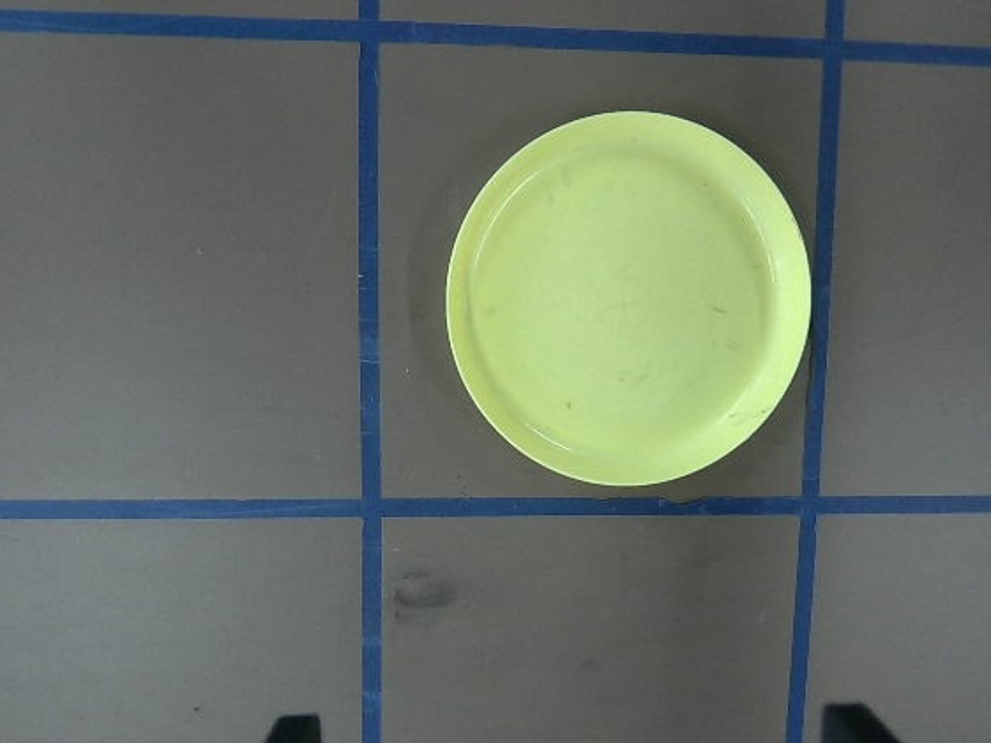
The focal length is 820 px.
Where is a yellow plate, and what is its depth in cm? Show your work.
Position in the image: (627, 299)
Endpoints: (628, 113), (628, 484)
Span in pixels = 484 - 113 = 371 px
Physical span: about 18.7 cm
Distance = focal length * physical span / span in pixels = 820 * 18.7 / 371 = 41.3 cm
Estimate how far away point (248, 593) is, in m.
0.433
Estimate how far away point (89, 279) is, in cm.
40.6
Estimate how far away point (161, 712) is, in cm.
43.7
